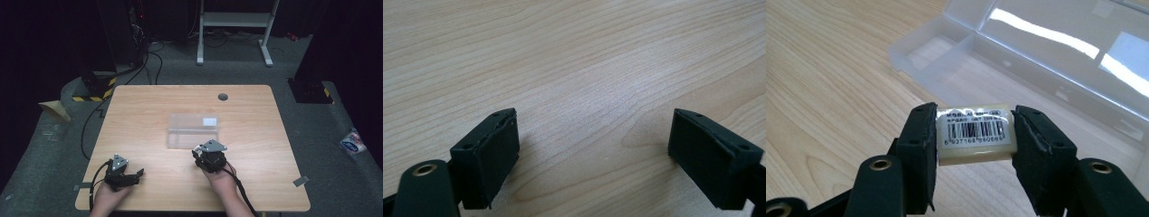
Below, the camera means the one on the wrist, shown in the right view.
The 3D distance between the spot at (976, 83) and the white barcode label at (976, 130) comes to 12.9cm.
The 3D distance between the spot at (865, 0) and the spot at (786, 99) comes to 15.7cm.
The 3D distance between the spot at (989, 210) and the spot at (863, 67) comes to 16.3cm.
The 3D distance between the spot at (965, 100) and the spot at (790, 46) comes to 17.8cm.
